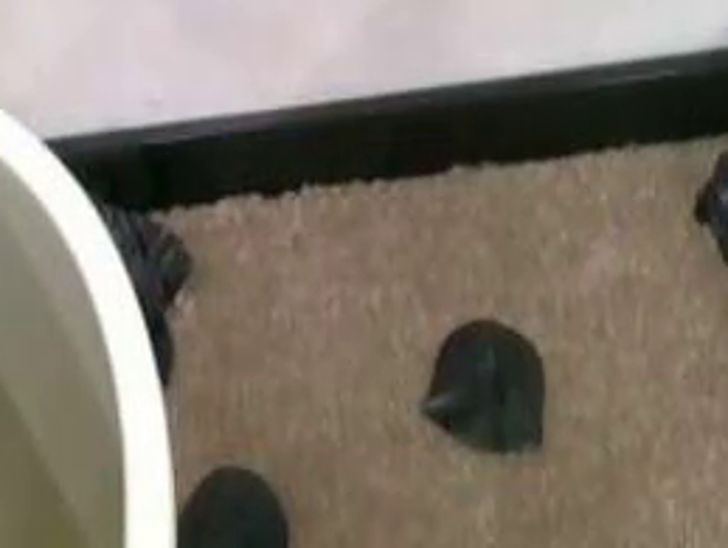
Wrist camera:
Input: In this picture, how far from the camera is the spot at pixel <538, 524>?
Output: About 0.499 m.
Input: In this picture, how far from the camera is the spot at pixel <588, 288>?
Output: About 0.560 m.
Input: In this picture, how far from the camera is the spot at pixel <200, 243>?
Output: About 0.578 m.
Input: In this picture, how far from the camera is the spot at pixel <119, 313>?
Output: About 0.221 m.
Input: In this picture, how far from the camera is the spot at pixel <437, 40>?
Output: About 0.541 m.
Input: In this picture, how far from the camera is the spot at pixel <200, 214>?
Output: About 0.586 m.
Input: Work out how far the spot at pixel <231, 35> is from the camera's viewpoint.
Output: About 0.518 m.
